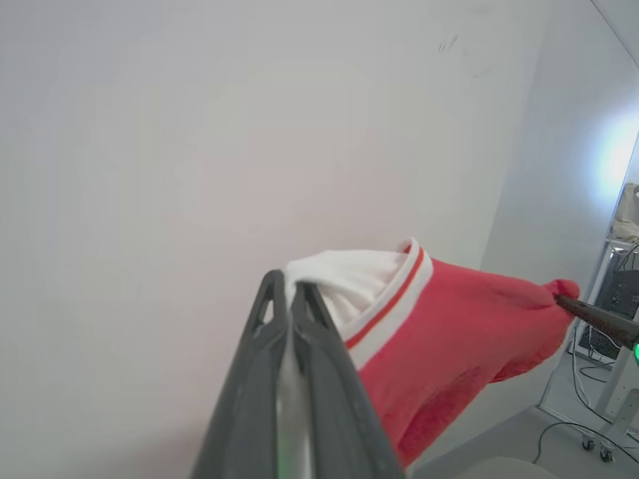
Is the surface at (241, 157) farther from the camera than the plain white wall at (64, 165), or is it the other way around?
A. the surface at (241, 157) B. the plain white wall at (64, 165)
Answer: A
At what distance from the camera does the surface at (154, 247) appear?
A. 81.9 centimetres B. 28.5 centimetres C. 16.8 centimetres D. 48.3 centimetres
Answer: B
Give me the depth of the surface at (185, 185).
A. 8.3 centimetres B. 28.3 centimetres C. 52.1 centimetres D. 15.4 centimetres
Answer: B
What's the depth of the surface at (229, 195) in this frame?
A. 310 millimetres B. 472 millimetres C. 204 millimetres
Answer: A
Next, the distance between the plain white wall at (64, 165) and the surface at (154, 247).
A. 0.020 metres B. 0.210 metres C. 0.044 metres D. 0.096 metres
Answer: D
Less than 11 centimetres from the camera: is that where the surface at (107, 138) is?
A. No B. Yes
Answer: A
